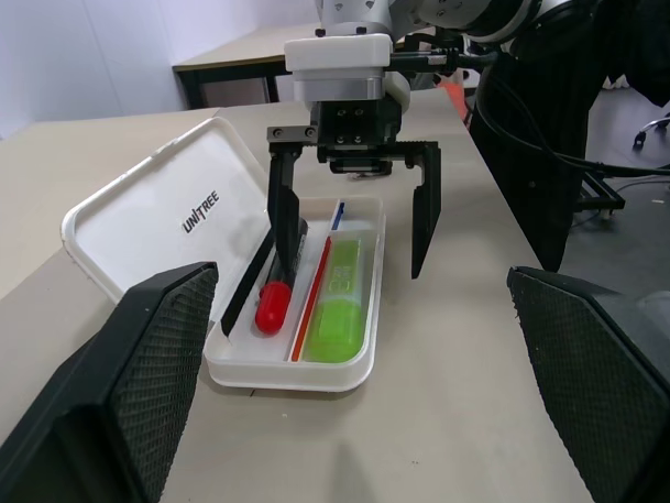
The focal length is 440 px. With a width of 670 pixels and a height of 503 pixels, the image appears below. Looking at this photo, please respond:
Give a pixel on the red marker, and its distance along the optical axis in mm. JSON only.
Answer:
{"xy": [274, 307], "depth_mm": 250}

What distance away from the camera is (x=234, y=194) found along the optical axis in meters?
0.329

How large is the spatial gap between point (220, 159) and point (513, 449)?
0.890 feet

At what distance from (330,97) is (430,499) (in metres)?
0.175

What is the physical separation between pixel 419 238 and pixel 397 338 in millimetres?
59

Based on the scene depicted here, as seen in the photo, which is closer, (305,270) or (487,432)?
(487,432)

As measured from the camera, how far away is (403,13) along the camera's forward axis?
0.829ft

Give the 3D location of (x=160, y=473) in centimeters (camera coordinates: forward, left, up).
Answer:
(7.1, 2.9, -3.7)

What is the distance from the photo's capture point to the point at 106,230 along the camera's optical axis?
212mm

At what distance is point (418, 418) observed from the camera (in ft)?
0.624

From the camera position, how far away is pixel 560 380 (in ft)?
0.264

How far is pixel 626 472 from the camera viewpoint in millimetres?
64

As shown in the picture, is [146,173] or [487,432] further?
[146,173]

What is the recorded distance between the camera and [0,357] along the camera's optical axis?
10.00 inches

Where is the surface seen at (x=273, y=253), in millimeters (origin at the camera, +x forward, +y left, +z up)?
(317, 45, -2)

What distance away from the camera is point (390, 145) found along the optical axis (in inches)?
10.00

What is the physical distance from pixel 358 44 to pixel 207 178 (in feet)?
0.515

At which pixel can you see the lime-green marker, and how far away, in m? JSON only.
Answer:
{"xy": [341, 307], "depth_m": 0.242}
